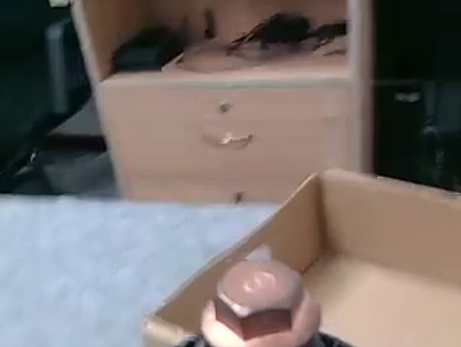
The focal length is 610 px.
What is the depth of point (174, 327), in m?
0.311
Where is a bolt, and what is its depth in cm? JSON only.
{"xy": [260, 293], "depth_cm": 11.5}
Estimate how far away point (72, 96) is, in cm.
144.3
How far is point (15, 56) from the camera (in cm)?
168.9
